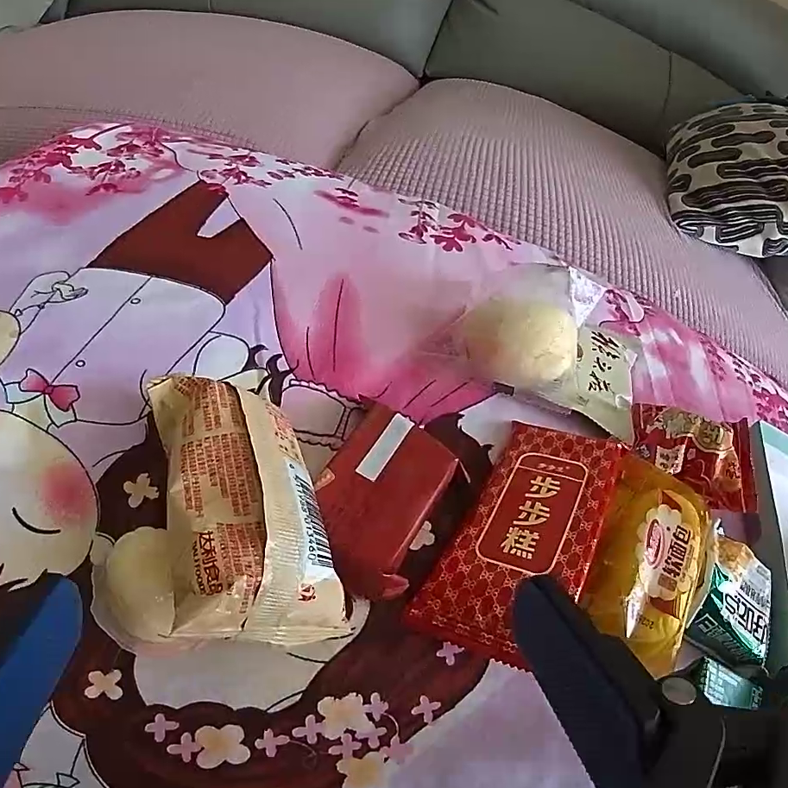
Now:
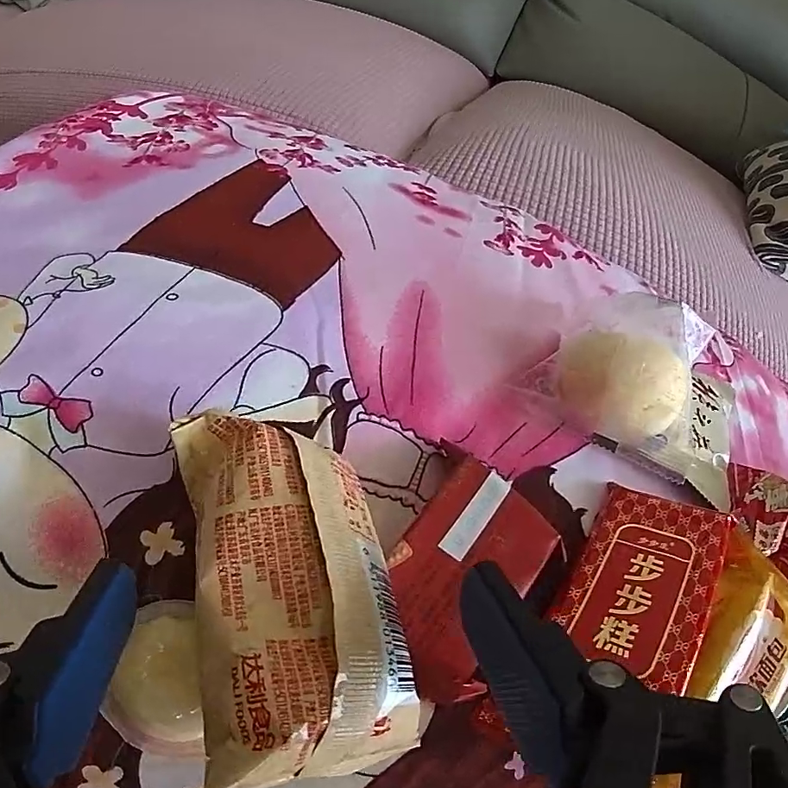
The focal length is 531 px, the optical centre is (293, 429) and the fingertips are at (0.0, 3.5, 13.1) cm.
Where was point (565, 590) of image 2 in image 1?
[475, 508]
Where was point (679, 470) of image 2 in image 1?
[577, 408]
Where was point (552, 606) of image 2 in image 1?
[464, 521]
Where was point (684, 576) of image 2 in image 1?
[578, 492]
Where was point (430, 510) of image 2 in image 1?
[347, 446]
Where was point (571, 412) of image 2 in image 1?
[476, 368]
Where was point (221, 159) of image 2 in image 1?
[168, 182]
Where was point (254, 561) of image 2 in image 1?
[209, 472]
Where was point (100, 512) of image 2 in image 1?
[90, 470]
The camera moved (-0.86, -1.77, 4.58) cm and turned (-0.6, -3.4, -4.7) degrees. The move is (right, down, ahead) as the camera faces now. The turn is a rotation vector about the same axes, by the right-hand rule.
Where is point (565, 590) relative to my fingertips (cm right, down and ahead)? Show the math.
In image 1: (475, 508)
Lens distortion: too large to triangulate
Estimated depth ≈ 15.6 cm
Right of the camera ≈ 9.2 cm
Down from the camera ≈ 5.4 cm
From the fingertips = (right, down, depth) − fingertips = (9.2, 5.4, 15.6) − (0.0, 3.5, 13.1) = (9.2, 1.9, 2.5) cm
Between the fingers? no
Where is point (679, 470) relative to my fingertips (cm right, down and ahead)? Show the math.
In image 1: (577, 408)
Lens distortion: too large to triangulate
Estimated depth ≈ 18.8 cm
Right of the camera ≈ 17.0 cm
Down from the camera ≈ 1.8 cm
From the fingertips = (right, down, depth) − fingertips = (17.0, 1.8, 18.8) − (0.0, 3.5, 13.1) = (17.0, -1.7, 5.7) cm
Between the fingers? no
